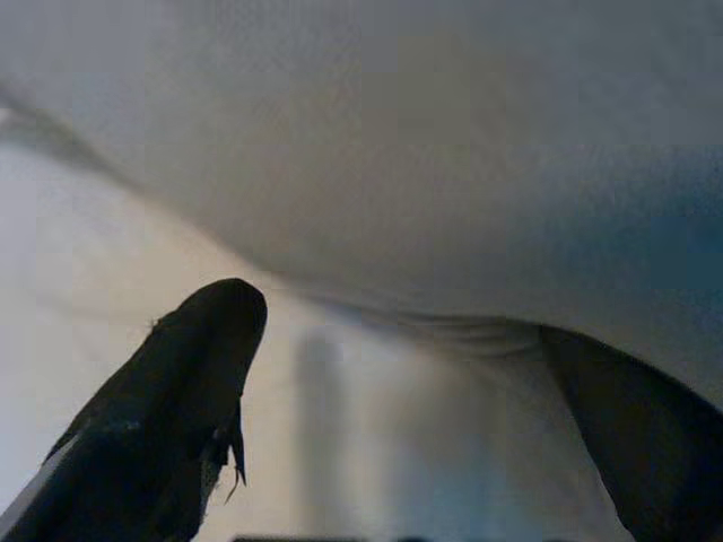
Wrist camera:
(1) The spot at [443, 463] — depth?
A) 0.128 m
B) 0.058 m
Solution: A)
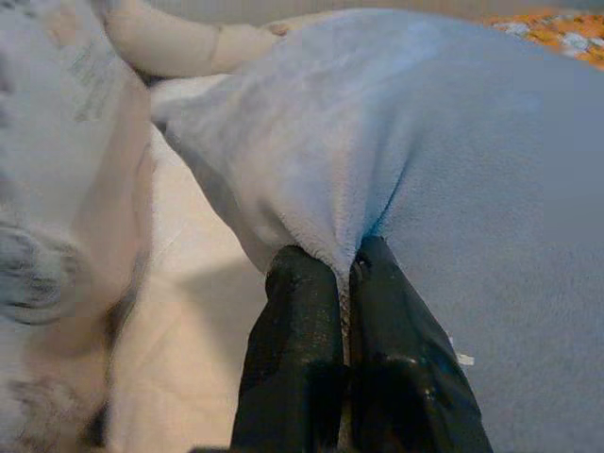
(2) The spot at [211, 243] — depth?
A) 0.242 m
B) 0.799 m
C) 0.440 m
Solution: C)
